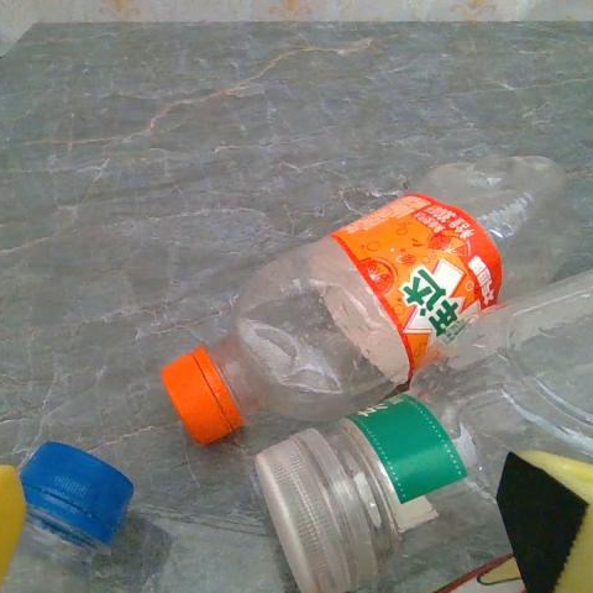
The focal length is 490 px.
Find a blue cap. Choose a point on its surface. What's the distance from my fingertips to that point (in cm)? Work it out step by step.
Where the fingertips would meet: pixel (259, 477), depth ≈ 9.4 cm
Blue cap: pixel (74, 491), depth ≈ 12.6 cm
Forward = object depth - fingertip depth = 12.6 - 9.4 = 3.2 cm
Right of the fingertips ≈ -4.8 cm
Down from the fingertips ≈ 1.6 cm
Distance = sqrt(forward^2 + right^2 + down^2) = sqrt(3.2^2 + (-4.8)^2 + 1.6^2) = 6.0 cm
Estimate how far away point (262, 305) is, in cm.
15.7
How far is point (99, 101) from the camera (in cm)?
32.9
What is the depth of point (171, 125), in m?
0.305
